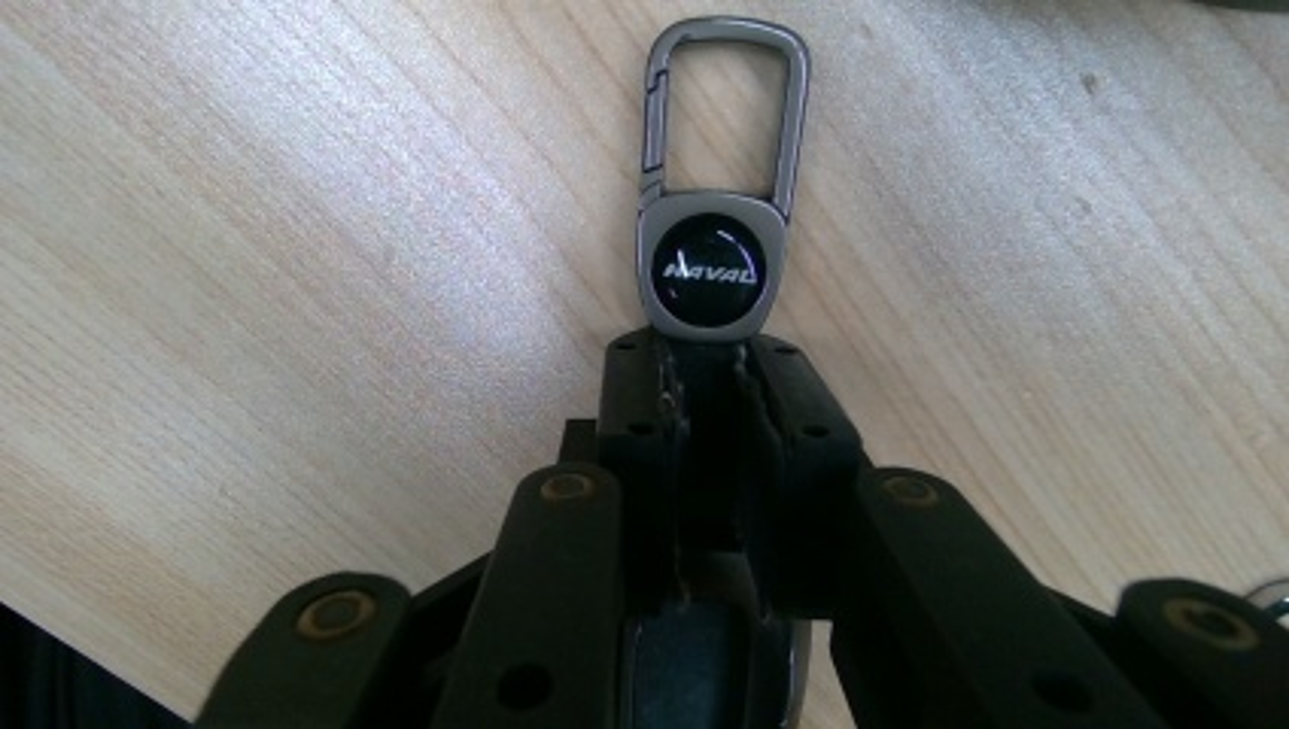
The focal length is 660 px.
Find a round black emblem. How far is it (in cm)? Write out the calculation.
Position in the image: (715, 229)
Edge pixels: (669, 310), (749, 231)
Size in pixels = √((749 − 669)² + (310 − 231)²) = 112 px
Real size ≈ 1.4 cm
Depth = focal length × real size / size in pixels = 660 × 1.4 / 112 = 8.2 cm
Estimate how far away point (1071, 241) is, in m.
0.10
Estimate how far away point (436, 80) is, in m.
0.09
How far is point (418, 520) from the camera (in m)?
0.12
